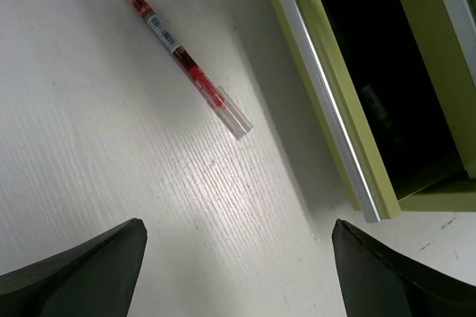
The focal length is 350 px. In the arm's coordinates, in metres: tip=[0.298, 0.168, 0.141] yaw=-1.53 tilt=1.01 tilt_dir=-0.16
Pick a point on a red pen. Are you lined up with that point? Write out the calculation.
Red pen: at (216, 97)
Spot straight below the gripper: (196, 225)
Offset right in the image ≈ 0.011 m
Offset up in the image ≈ 0.100 m
Image right, in the arm's axes = (cos(yaw), sin(yaw)) = (cos(-1.53), sin(-1.53)) = (0.041, -0.999)
Image up, in the arm's axes = (-sin(yaw), cos(yaw)) = (0.999, 0.041)
Move = offset right × image right + offset up × image up = 0.011 × (0.041, -0.999) + 0.100 × (0.999, 0.041) = (0.100, -0.007) m
New position = tip + move = (0.298, 0.168) + (0.100, -0.007) = (0.398, 0.161) m
Distance to move = √(0.100² + (-0.007)²) = 0.100 m
Lined up (within 0.02 m)? 0.100 ≥ 0.02, so no
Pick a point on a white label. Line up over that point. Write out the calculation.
White label: at (166, 38)
Spot straight below the gripper: (196, 225)
Offset right in the image ≈ -0.027 m
Offset up in the image ≈ 0.140 m
Image right, in the arm's axes = (cos(yaw), sin(yaw)) = (cos(-1.53), sin(-1.53)) = (0.041, -0.999)
Image up, in the arm's axes = (-sin(yaw), cos(yaw)) = (0.999, 0.041)
Move = offset right × image right + offset up × image up = -0.027 × (0.041, -0.999) + 0.140 × (0.999, 0.041) = (0.139, 0.033) m
New position = tip + move = (0.298, 0.168) + (0.139, 0.033) = (0.437, 0.201) m
Distance to move = √(0.139² + 0.033²) = 0.143 m
Lined up to begin with (within 0.02 m)? 0.143 ≥ 0.02, so no
